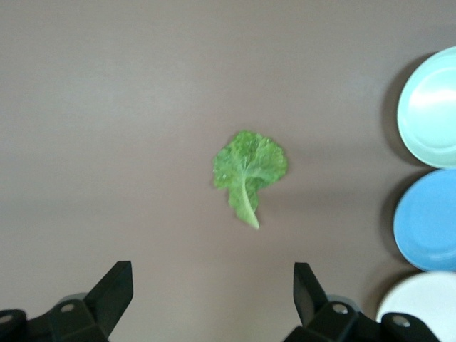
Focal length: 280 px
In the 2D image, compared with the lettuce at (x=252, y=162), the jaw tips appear lower.
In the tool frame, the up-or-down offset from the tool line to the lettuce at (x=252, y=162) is 5 cm up.
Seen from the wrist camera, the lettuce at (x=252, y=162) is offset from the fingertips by 5 cm right.
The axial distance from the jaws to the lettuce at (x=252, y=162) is 33 cm.
